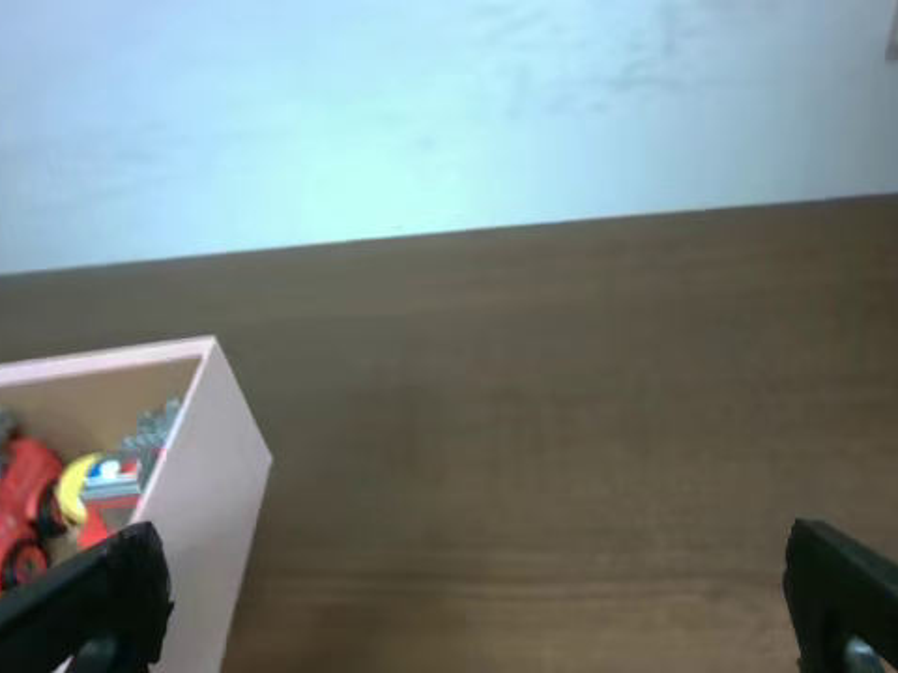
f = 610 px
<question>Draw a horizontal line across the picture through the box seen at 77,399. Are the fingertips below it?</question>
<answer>Yes.</answer>
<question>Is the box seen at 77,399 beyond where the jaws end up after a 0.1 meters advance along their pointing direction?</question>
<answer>Yes.</answer>
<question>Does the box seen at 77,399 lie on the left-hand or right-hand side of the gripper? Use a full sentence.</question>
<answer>Horizontally, the box seen at 77,399 is offset from the gripper to the left.</answer>
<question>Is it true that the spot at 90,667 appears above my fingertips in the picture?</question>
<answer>No.</answer>
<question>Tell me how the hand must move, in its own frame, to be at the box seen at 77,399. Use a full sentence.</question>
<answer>The fingertips will meet the box seen at 77,399 after a gripper-frame move of 0.227 meters left, 0.111 meters down and 0.233 meters forward.</answer>
